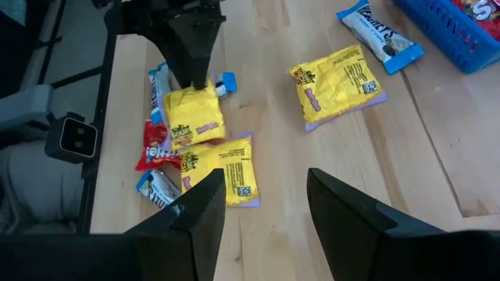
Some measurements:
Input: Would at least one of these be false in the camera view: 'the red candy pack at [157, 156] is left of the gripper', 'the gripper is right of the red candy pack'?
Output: no
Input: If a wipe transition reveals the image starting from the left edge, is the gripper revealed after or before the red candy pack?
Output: after
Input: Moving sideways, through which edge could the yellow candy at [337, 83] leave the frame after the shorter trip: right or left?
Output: right
